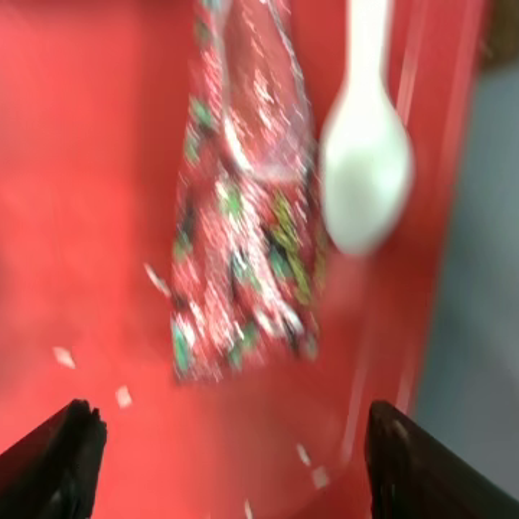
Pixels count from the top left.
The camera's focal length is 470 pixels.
From the point of view of a person staring straight into this camera, is the white spoon at (366, 157) toward their right or left?
left

The white spoon at (366, 157) would vanish from the frame earliest under a pan in which direction, left or right?
left

